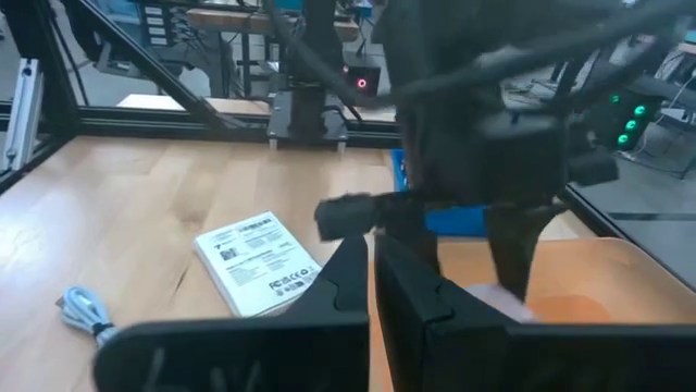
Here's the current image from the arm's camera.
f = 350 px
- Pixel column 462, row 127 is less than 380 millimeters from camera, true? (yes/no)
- yes
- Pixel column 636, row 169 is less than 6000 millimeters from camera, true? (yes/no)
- yes
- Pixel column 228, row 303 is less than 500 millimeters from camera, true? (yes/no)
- yes
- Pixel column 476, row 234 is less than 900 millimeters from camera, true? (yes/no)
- yes
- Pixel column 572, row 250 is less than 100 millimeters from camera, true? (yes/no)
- no
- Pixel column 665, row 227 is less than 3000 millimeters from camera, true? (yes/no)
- yes
